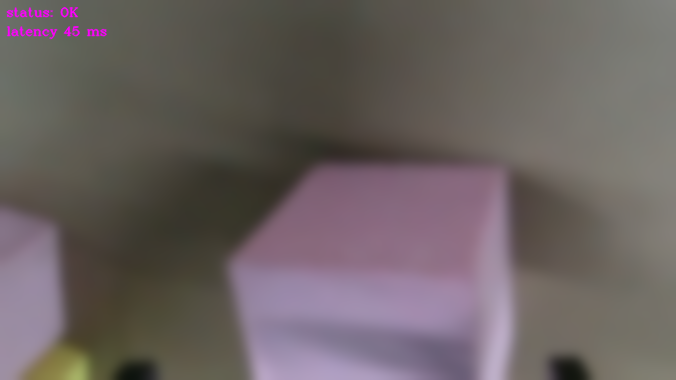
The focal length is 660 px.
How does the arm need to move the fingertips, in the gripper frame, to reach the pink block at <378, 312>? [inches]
0.2 to the right, 0.7 up, 0.4 back

